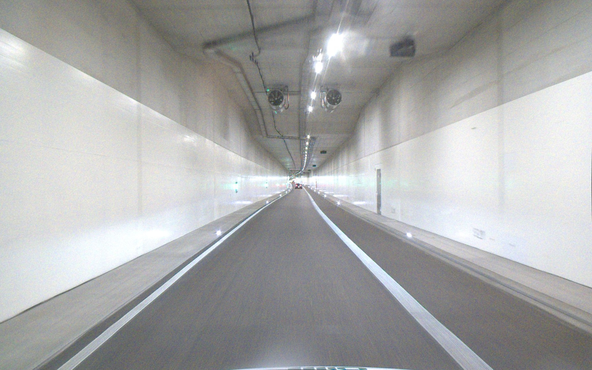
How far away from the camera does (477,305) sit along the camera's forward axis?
633cm

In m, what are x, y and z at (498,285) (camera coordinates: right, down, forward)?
(2.95, 1.48, 7.45)

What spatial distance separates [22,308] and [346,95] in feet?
74.8

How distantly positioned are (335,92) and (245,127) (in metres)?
11.6

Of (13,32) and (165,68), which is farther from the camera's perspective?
(165,68)

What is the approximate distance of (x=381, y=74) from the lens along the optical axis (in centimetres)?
2195

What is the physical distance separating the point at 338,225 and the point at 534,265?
10.2 meters

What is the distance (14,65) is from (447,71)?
1104cm

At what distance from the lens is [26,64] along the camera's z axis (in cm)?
586

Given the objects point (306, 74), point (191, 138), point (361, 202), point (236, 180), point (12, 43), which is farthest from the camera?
point (361, 202)

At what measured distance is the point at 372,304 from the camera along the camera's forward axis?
6.40m

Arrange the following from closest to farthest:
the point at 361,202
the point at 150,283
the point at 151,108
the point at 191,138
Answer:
the point at 150,283
the point at 151,108
the point at 191,138
the point at 361,202

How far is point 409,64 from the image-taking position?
18212 millimetres

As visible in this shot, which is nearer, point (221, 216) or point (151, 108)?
point (151, 108)

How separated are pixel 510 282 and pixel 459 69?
21.8 ft

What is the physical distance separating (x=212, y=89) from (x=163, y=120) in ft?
27.6

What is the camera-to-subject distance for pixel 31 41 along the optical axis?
233 inches

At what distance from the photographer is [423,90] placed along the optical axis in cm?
1638

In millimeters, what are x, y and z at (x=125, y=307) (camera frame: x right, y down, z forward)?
(-2204, 1501, 6239)

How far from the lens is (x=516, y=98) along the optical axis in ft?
31.7

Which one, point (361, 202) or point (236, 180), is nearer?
point (236, 180)

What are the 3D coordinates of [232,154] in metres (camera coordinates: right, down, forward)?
(-3.55, -1.37, 25.83)

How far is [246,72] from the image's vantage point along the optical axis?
67.8 feet
